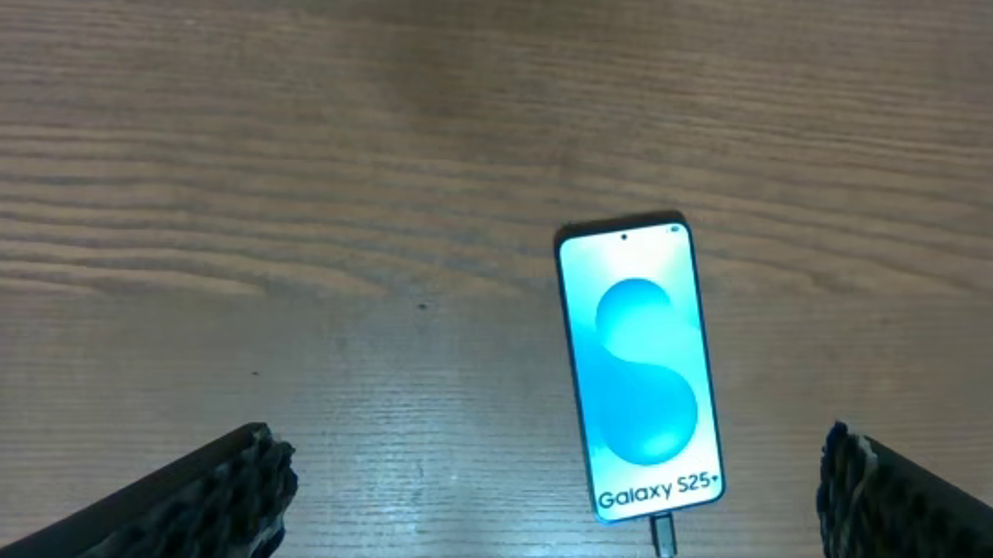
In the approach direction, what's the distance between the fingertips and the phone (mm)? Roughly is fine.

199 mm.

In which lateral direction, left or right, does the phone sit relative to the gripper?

Right.

